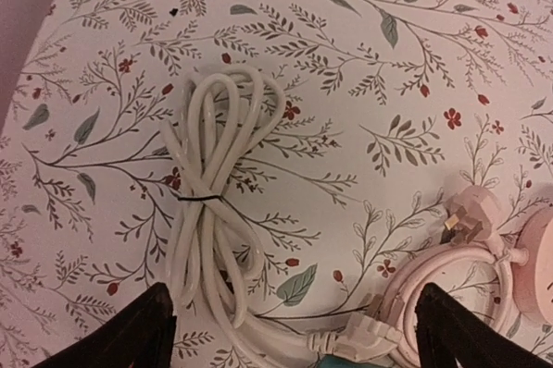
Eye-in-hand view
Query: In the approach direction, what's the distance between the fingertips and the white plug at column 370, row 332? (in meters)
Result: 0.032 meters.
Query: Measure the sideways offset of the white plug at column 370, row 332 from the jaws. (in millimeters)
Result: Just about 43 millimeters to the right.
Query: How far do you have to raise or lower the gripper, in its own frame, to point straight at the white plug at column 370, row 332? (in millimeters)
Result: Shift 74 millimeters down.
